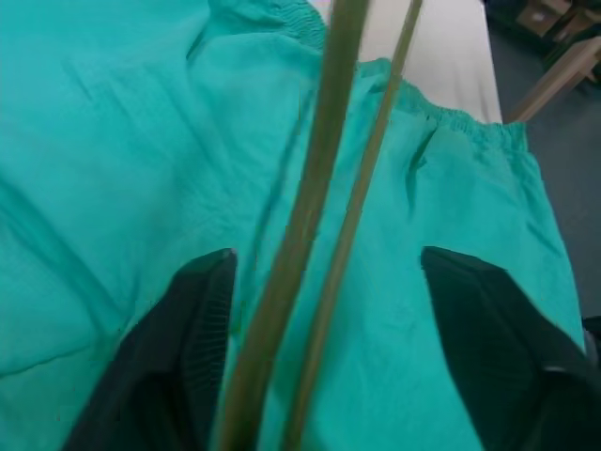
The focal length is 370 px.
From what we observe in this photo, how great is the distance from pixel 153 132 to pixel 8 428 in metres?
0.118

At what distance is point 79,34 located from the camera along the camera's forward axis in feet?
0.610

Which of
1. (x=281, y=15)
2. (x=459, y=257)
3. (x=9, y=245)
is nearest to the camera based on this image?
(x=459, y=257)

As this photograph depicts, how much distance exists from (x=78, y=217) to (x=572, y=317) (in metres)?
0.260

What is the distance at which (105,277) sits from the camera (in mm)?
129

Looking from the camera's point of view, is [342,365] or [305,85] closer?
[342,365]

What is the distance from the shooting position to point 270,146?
7.47 inches

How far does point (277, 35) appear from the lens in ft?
0.765

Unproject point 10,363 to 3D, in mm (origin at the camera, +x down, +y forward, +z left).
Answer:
(41, 111, 88)

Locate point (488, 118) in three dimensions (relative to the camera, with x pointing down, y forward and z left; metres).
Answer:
(-0.101, 0.336, -0.173)

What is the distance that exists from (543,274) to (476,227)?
0.058 meters

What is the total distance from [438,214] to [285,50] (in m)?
0.139

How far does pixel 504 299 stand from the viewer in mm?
71

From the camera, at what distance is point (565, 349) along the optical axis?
62mm

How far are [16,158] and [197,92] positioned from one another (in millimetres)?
85

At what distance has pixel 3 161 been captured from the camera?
136mm

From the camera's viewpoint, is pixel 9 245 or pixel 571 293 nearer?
pixel 9 245

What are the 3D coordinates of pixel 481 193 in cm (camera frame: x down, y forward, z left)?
(-2.1, 22.3, -11.0)

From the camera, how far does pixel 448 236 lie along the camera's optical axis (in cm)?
20.1

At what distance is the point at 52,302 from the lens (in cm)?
12.1

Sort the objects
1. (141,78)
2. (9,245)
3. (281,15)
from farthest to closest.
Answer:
(281,15) → (141,78) → (9,245)

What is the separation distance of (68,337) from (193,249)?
52 mm

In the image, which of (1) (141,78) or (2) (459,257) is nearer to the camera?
(2) (459,257)
